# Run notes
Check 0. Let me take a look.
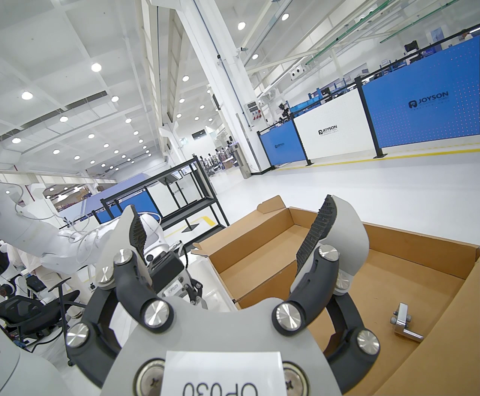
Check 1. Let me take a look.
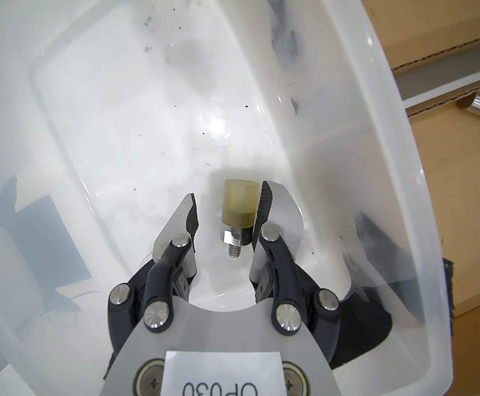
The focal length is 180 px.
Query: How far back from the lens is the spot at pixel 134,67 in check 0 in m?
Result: 3.91
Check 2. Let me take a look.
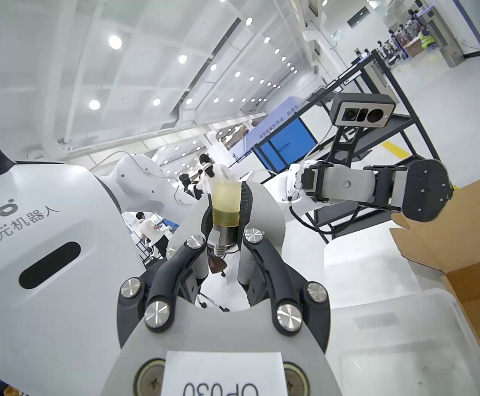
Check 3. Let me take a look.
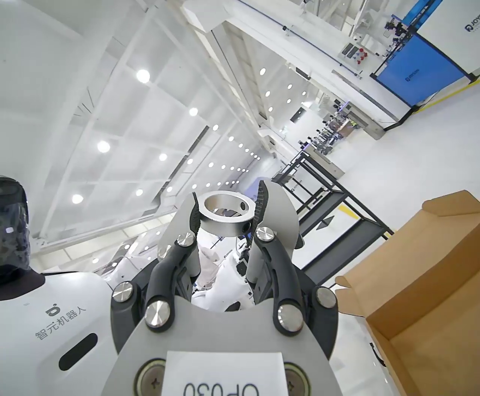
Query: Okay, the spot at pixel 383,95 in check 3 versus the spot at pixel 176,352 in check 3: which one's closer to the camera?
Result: spot at pixel 176,352 in check 3
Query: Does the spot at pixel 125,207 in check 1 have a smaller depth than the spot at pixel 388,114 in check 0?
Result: yes
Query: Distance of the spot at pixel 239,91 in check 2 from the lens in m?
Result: 5.19
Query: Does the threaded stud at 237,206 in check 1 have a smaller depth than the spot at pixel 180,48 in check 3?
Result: yes
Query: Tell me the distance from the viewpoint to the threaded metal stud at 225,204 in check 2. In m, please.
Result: 0.12
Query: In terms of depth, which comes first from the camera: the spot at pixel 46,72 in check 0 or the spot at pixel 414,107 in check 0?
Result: spot at pixel 414,107 in check 0
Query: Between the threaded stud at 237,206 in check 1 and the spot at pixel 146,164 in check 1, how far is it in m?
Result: 0.09
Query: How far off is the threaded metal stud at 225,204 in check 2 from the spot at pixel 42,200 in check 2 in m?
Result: 0.26
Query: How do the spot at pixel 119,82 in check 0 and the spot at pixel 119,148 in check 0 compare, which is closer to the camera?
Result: spot at pixel 119,82 in check 0
